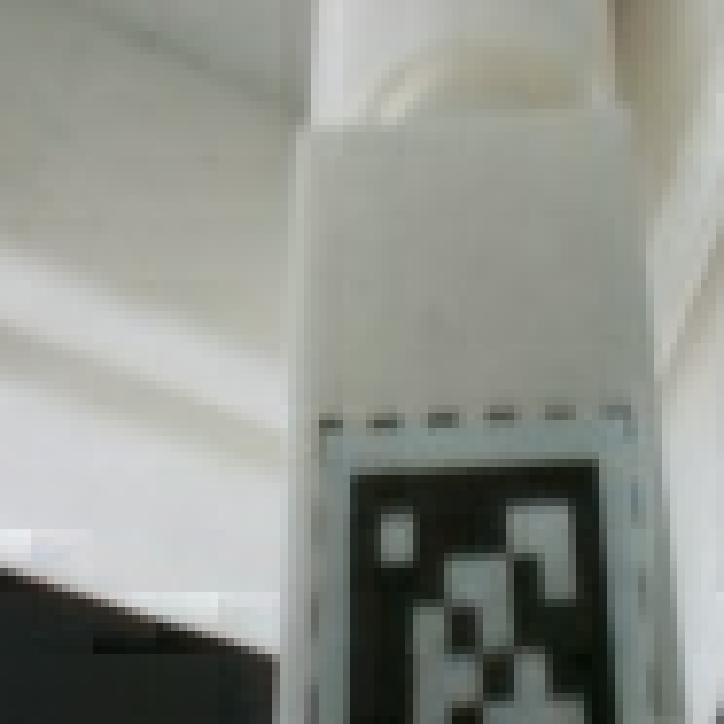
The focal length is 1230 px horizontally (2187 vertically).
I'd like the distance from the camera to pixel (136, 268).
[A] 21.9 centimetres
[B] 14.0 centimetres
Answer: B
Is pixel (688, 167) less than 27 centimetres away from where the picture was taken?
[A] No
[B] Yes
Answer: B
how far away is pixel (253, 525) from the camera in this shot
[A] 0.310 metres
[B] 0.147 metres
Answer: B
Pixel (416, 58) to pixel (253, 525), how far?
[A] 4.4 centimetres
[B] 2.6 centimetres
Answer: A
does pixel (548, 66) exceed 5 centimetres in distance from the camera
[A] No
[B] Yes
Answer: B
